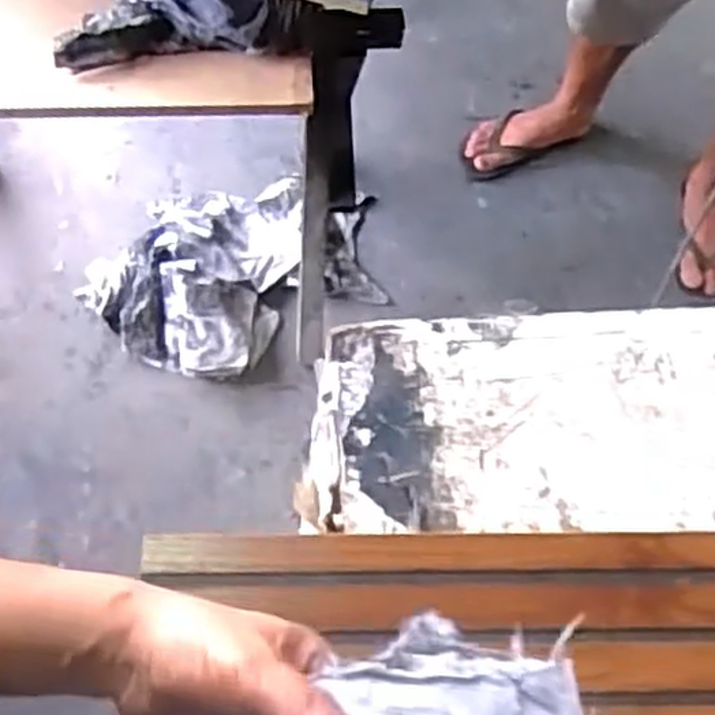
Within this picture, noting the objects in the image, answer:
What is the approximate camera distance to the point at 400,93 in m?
1.777

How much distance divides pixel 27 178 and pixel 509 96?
976 millimetres

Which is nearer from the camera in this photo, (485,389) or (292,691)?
(292,691)

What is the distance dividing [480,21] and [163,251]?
883 mm

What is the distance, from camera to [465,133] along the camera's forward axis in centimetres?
178.5

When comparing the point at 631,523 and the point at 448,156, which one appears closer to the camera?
the point at 631,523

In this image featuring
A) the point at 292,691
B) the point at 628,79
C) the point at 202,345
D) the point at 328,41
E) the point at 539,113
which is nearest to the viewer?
the point at 292,691

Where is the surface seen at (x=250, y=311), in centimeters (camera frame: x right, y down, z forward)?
(-18.2, -7.9, 153.2)

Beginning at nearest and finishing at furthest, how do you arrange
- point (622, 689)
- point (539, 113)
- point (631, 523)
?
point (622, 689)
point (631, 523)
point (539, 113)

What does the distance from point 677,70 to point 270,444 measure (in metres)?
1.150

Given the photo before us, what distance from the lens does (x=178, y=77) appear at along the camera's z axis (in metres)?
1.020

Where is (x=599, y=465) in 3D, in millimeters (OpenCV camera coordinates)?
(153, 67, 610)

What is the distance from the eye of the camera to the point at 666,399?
0.635 m

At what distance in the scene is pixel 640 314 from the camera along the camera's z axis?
2.162 feet

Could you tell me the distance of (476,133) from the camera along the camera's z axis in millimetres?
1759

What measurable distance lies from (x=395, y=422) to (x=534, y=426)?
0.091m

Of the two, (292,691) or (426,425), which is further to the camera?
(426,425)

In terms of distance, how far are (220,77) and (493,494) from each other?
0.638 meters

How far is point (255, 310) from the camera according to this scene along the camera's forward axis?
5.048 feet

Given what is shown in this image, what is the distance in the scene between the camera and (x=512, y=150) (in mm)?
1746

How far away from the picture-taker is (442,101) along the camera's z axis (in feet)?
5.896

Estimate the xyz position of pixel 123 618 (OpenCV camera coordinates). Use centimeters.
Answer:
(-9.8, 10.7, 38.4)

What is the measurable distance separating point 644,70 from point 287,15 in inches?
45.52
